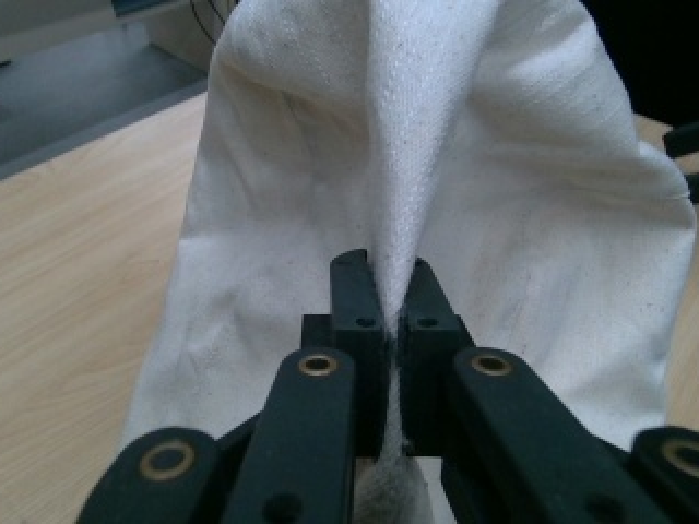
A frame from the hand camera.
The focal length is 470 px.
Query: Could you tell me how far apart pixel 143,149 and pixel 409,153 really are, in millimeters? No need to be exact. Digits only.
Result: 419
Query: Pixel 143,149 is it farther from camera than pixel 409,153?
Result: yes
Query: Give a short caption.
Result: Gripper holding pale fabric
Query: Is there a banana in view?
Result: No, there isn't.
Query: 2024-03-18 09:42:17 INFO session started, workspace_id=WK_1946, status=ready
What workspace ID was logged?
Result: WK_1946
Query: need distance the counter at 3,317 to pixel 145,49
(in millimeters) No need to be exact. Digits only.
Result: 1934
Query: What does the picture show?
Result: A black robotic gripper pinches a fold of off-white fabric above a light wood-grain surface.
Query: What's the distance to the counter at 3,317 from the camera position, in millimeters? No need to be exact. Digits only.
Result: 310
